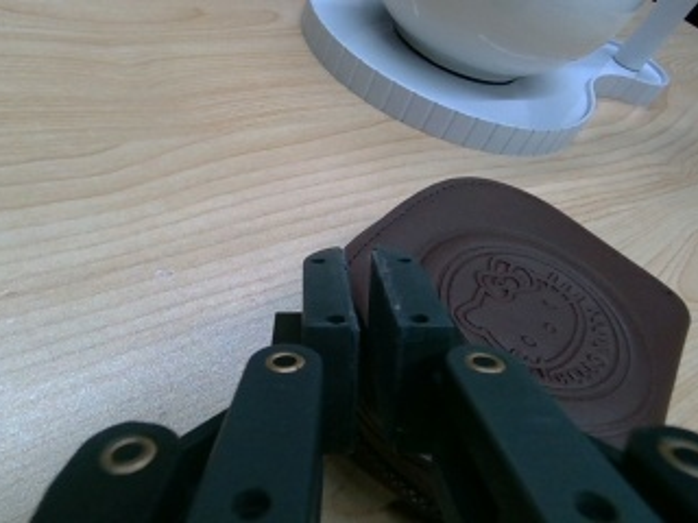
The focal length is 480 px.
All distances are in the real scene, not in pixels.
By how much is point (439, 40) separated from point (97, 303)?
0.187 m

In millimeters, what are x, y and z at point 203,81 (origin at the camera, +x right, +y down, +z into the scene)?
(-61, -75, 193)

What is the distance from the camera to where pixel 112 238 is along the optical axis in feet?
0.429

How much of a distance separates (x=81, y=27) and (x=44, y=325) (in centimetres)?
14.5

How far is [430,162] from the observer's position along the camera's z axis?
20.8 cm

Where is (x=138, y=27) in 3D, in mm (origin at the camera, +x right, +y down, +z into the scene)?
(-94, -104, 202)

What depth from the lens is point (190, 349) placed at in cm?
11.8

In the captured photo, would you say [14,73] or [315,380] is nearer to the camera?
[315,380]

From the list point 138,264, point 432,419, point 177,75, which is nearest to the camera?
point 432,419

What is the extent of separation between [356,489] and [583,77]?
286 millimetres

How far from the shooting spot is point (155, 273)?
0.423 feet

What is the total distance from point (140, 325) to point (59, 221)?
42 mm

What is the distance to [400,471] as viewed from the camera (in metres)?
0.091

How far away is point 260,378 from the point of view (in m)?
0.067

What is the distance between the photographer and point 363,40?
0.232m

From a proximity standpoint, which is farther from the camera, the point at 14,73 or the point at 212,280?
the point at 14,73

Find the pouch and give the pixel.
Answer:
(546,303)

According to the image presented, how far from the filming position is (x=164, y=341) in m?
0.117
